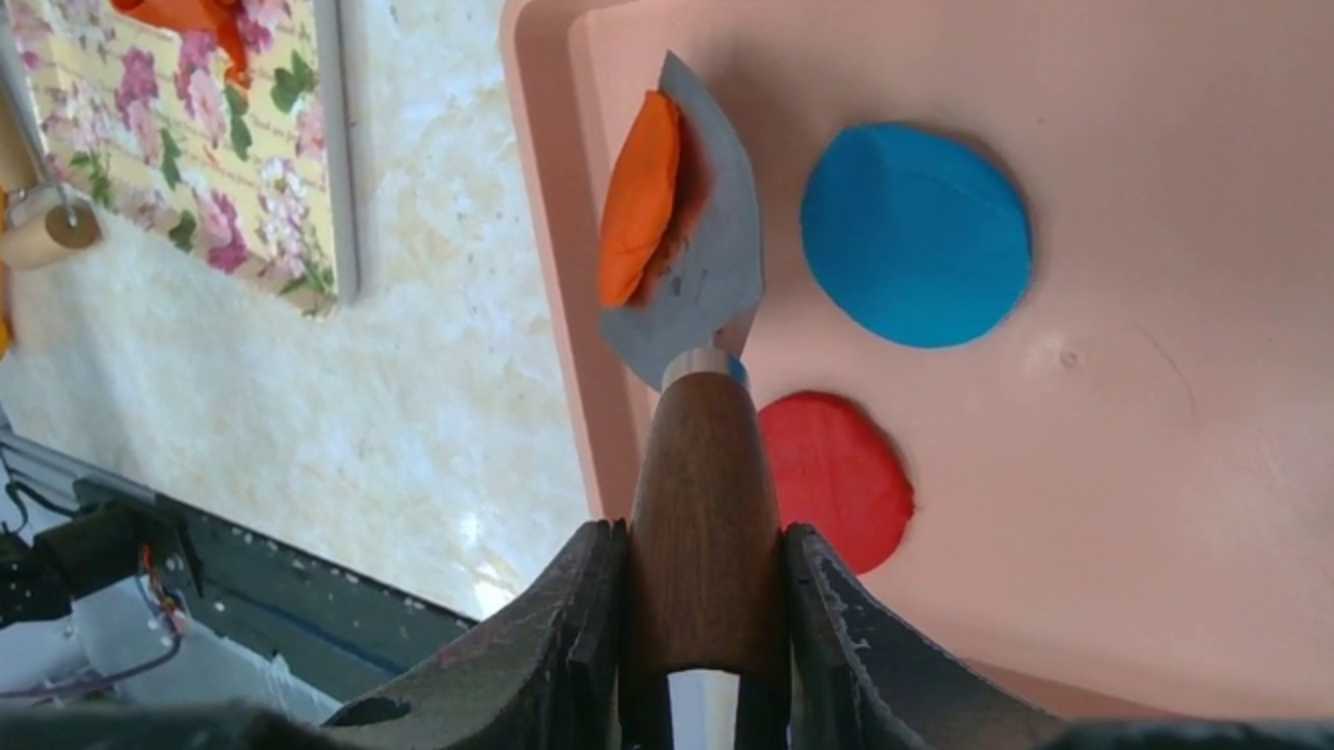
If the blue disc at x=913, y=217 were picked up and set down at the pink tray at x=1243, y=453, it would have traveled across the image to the right.
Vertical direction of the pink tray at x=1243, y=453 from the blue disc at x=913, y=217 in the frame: down
